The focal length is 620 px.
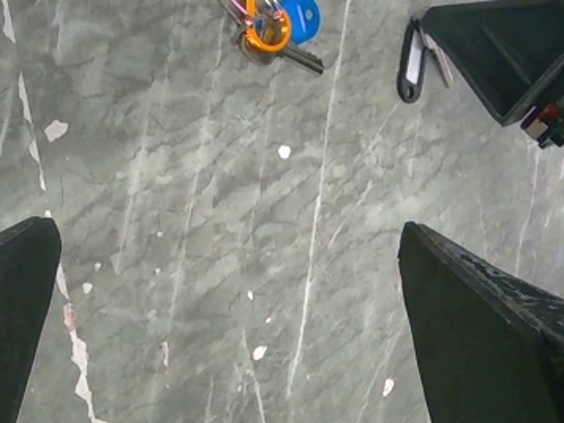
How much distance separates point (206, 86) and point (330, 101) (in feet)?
0.255

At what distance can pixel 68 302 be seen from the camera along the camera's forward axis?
22.8 cm

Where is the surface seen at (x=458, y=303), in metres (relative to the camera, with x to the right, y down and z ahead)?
(0.032, 0.017, 0.115)

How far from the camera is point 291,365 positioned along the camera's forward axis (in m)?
0.311

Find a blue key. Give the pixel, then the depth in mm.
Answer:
(296, 19), 287 mm

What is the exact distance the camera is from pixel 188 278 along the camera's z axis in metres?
0.263

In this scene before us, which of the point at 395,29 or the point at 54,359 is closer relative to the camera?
the point at 54,359

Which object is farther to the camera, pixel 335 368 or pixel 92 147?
pixel 335 368

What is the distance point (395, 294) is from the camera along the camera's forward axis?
36.4 centimetres

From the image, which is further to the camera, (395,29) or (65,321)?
(395,29)

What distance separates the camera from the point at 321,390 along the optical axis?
0.329m

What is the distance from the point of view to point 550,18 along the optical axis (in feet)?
0.949

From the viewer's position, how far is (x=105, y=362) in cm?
24.1

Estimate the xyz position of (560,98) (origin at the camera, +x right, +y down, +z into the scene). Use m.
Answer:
(0.130, -0.053, 0.292)

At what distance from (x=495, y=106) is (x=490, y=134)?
4.13 inches

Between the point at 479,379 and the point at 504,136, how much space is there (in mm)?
358

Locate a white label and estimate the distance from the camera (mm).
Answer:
[413,63], 351 mm

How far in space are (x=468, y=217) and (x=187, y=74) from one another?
0.233 m

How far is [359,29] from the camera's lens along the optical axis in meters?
0.321
